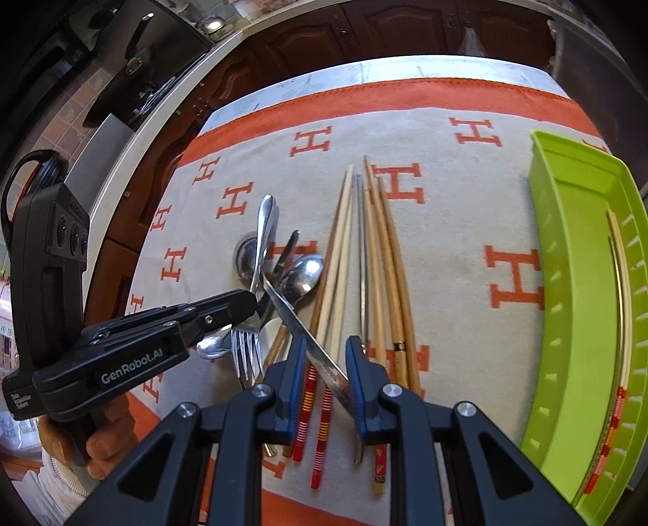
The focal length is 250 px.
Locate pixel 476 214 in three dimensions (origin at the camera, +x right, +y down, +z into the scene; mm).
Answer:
(113, -48, 156)

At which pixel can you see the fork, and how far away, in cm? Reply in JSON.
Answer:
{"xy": [245, 348], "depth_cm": 16.8}

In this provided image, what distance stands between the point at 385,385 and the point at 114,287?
49.1 cm

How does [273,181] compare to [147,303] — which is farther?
[147,303]

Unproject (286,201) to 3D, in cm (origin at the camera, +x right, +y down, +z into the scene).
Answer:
(-3.7, -7.4, 22.6)

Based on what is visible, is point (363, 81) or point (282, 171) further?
point (363, 81)

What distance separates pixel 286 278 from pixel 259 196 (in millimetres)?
109

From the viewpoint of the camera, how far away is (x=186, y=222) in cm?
28.5

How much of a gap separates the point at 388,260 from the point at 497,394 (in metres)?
0.120

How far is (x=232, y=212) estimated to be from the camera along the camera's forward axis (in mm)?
252

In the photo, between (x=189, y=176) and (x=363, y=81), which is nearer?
(x=363, y=81)

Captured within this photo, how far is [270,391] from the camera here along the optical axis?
0.250ft

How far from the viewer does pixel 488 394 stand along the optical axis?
0.391ft

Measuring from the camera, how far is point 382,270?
0.170 m

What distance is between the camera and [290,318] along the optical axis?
0.172 meters

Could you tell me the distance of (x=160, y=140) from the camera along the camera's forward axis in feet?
1.262

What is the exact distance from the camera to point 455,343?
138 mm

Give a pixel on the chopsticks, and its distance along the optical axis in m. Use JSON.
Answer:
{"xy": [377, 259], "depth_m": 0.172}

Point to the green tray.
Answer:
(567, 259)

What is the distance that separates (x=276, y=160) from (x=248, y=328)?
0.617 feet
